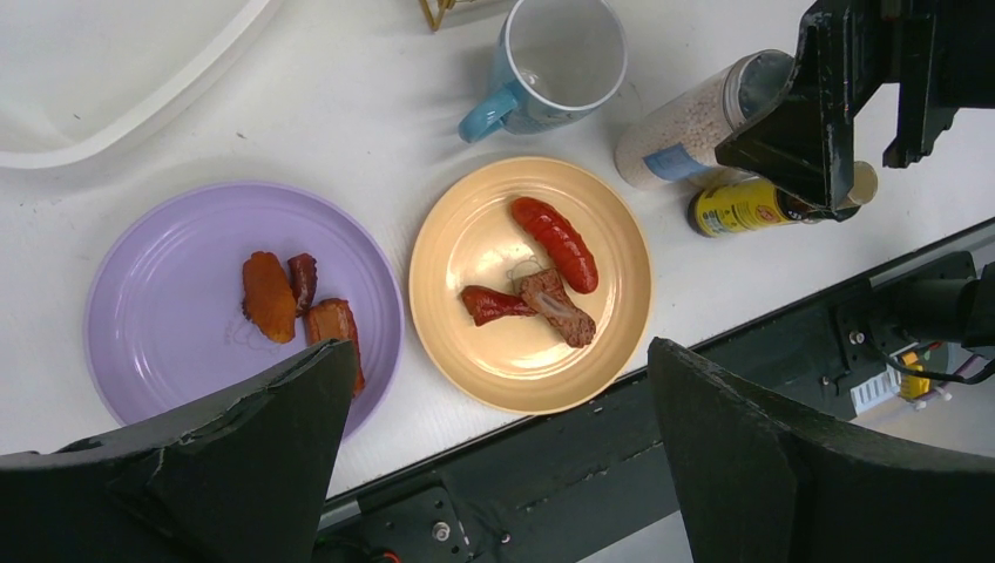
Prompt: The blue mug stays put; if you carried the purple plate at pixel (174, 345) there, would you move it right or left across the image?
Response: right

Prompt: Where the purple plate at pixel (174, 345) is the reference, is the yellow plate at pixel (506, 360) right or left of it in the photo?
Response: right

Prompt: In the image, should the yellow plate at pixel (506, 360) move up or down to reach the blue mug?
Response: up

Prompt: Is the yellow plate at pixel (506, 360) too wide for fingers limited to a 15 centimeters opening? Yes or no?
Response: Yes

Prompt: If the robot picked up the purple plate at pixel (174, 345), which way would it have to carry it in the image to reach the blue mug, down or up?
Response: up

